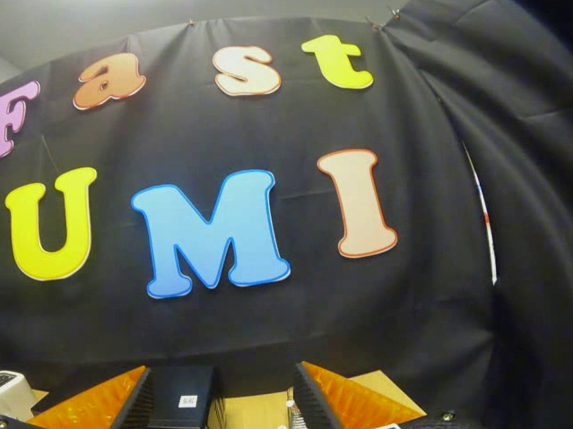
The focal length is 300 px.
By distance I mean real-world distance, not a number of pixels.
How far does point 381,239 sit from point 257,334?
0.407 meters

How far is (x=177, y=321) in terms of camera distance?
0.589m

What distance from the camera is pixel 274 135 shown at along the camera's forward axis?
2.317ft

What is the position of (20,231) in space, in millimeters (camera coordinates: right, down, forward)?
(-695, 24, 517)

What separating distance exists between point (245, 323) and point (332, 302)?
0.219 m

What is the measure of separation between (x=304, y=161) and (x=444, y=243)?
0.459 m

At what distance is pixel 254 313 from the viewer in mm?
628

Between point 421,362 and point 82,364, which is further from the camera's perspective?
point 421,362

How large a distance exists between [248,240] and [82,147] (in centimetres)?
52.5

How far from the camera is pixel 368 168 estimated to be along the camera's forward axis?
0.735 metres

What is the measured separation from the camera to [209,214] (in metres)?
0.642

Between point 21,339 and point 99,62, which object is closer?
point 21,339

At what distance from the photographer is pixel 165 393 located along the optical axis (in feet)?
1.194

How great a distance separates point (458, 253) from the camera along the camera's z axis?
71.5 centimetres

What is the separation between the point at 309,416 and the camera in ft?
0.332

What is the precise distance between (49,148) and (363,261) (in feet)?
3.004

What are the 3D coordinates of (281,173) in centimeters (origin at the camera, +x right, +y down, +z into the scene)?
(-1.0, -11.3, 69.2)

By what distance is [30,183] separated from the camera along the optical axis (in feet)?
1.798

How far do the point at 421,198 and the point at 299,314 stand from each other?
486 mm

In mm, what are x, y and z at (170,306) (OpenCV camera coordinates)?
(-263, 242, 592)

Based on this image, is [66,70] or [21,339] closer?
[21,339]
